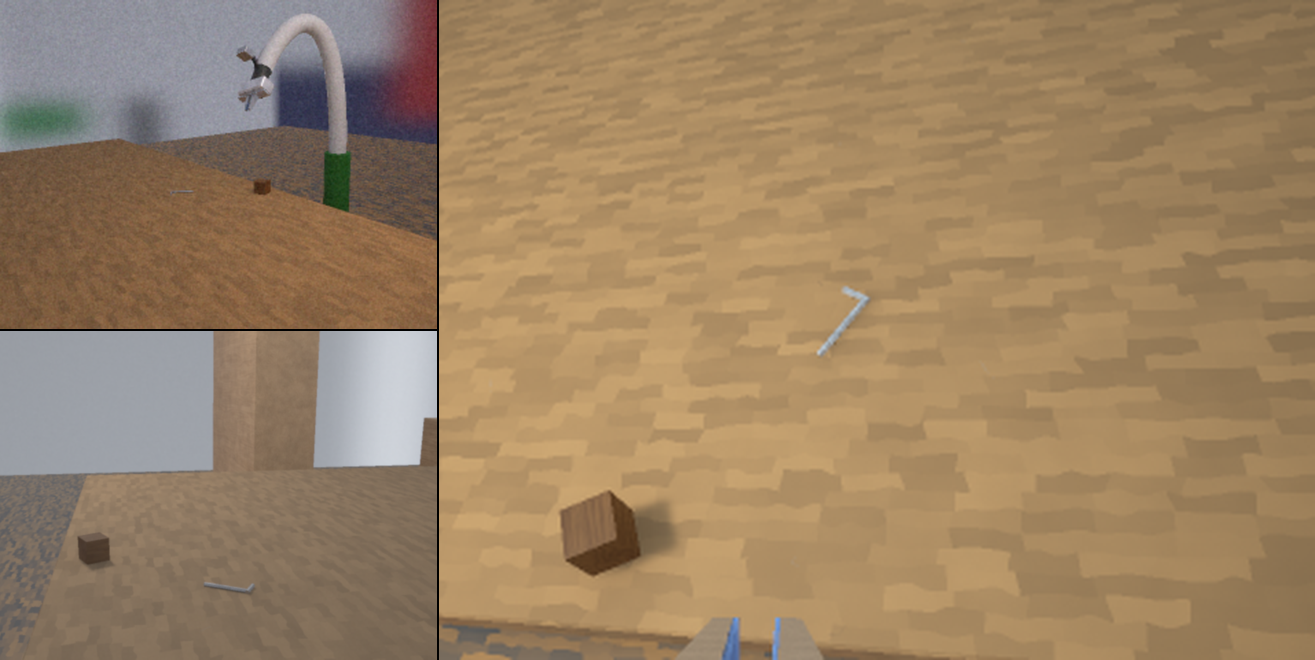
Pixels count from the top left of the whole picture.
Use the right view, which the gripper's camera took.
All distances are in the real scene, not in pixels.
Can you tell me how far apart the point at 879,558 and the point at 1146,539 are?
0.14m

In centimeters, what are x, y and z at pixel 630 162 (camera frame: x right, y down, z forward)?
(-24.4, -16.4, 60.7)

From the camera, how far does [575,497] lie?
0.39m

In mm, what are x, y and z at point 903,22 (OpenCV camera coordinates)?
(23, -311, 678)

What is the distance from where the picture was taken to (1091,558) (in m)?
0.33

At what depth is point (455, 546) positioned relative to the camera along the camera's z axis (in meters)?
0.38

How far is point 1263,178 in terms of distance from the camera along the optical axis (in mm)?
479

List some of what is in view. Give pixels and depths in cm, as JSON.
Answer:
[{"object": "hex key", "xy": [847, 319], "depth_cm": 44.5}, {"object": "cube", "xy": [598, 533], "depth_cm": 33.5}]

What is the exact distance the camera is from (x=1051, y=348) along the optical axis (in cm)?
41.5

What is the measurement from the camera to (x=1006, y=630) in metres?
0.32

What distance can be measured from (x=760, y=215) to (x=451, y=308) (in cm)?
29.1

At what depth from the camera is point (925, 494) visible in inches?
14.35

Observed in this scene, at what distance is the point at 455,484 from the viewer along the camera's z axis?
40.5 centimetres
